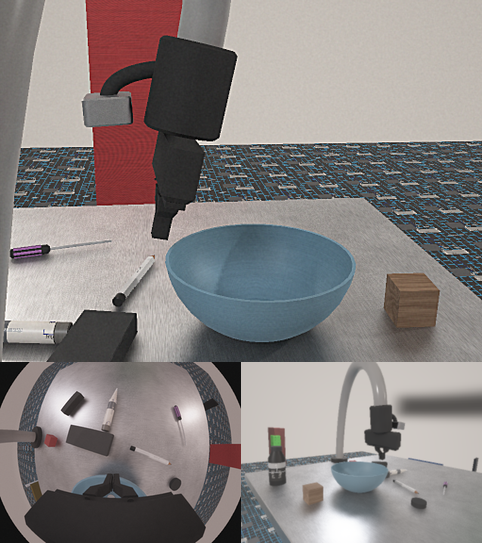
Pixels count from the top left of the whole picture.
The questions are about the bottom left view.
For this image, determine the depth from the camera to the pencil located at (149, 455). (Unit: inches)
Roughly 6.6 in.
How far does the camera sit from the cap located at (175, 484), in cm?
Roughly 16.6 cm.
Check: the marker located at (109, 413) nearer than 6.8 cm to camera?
No.
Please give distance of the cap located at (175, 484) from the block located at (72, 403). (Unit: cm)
Roughly 35.1 cm.
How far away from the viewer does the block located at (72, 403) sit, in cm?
Roughly 15.8 cm.
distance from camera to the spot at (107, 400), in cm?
Roughly 17.6 cm.
